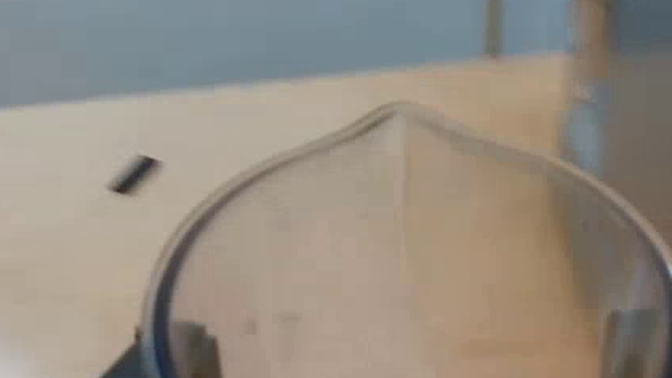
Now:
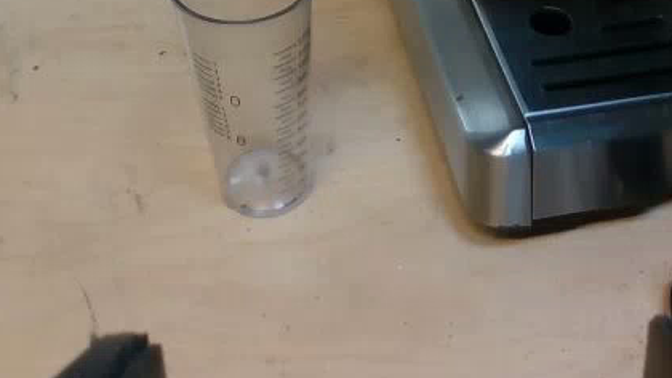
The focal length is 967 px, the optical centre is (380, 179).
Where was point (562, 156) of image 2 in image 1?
out of view
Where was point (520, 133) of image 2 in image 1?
out of view
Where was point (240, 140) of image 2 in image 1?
out of view
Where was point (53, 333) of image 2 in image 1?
out of view
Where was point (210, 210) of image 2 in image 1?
out of view
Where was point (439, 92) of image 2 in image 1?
out of view
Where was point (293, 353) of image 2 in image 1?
out of view
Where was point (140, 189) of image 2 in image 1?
out of view
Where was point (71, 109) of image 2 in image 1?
out of view
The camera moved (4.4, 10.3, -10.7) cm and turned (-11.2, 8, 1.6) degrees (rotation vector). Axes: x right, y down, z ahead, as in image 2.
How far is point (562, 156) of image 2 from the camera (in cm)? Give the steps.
Same point in image 1: out of view, so can't triangulate
Estimated depth ~ 38.2 cm
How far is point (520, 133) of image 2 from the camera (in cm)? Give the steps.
Same point in image 1: out of view, so can't triangulate
Estimated depth ~ 38.0 cm
